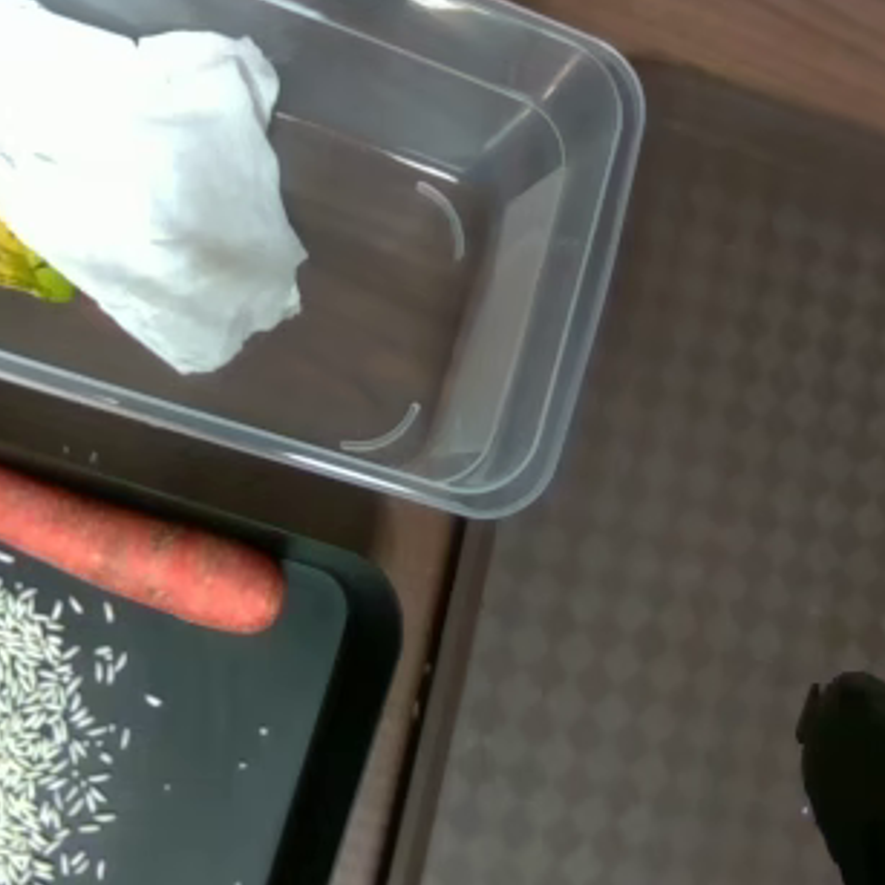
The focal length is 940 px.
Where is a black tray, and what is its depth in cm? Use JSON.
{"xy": [226, 843], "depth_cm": 30.2}
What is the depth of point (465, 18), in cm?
25.2
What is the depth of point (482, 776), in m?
0.317
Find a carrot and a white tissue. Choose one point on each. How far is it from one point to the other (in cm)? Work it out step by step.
Carrot: at (168, 566), depth ≈ 28.4 cm
White tissue: at (122, 154), depth ≈ 29.1 cm
Difference across the image ≈ 12.8 cm
Depth difference = 29.1 - 28.4 = 0.7 cm
Total distance = √(difference across the image² + depth difference²) = √(12.8² + 0.7²) = 12.8 cm
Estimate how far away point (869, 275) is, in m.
0.367
